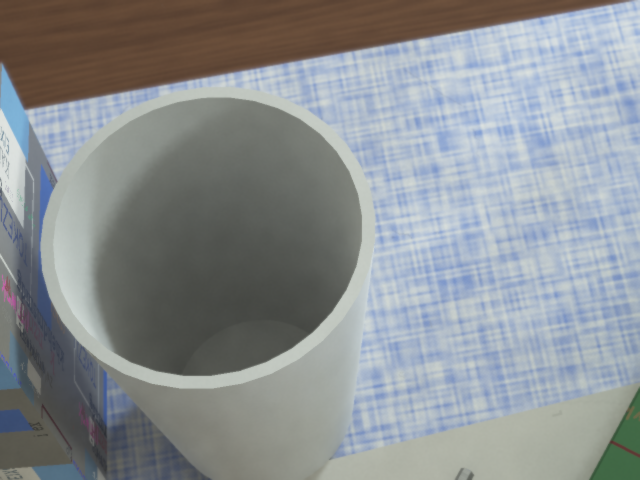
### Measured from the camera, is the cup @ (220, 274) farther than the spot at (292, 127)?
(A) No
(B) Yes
(B)

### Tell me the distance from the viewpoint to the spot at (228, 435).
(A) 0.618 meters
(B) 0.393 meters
(B)

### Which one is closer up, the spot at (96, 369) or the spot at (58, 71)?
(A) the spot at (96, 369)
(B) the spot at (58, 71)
(A)

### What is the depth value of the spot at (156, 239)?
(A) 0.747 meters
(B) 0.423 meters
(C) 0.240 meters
(B)

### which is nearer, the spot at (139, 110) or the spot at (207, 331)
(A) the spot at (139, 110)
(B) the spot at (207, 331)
(A)

